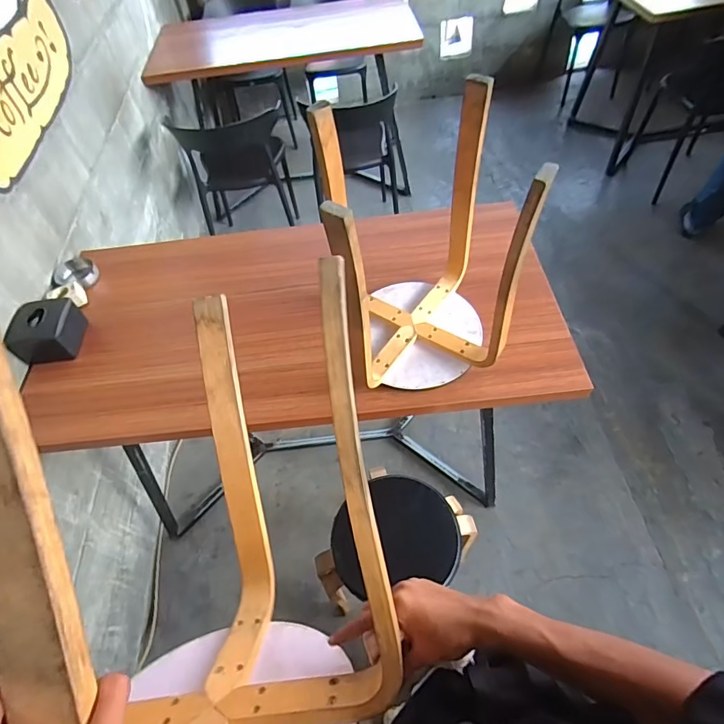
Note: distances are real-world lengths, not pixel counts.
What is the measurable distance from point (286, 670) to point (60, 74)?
1589 millimetres

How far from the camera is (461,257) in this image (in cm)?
96.2

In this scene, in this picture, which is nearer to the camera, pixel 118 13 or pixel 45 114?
pixel 45 114

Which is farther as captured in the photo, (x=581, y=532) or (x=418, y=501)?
(x=581, y=532)

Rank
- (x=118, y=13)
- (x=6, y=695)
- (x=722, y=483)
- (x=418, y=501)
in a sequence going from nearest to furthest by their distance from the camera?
(x=6, y=695)
(x=418, y=501)
(x=722, y=483)
(x=118, y=13)

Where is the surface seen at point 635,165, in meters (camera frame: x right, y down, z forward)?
(1.340, -0.963, 2.226)

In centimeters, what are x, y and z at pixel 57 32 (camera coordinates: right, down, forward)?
(-86.4, -93.4, 128.6)

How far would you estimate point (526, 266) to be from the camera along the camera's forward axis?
42.12 inches

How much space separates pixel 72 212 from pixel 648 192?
7.762 ft

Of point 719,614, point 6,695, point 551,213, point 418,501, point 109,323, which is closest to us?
point 6,695

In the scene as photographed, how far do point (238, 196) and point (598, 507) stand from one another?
2.099m

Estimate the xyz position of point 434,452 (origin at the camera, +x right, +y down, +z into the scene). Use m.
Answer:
(0.254, 0.317, 1.582)

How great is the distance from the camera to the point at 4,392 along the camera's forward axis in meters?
0.229

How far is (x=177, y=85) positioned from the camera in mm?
2188

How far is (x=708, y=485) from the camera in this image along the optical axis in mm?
1439

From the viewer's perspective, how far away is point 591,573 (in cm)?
135.3

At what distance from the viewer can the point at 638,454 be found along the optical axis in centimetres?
150.3

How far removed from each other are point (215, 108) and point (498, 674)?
9.091 ft

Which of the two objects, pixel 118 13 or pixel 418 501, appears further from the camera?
pixel 118 13

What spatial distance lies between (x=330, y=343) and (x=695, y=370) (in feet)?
5.799

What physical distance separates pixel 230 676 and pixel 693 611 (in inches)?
54.10

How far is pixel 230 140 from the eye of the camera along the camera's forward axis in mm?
1780

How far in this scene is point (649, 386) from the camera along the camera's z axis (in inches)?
64.61
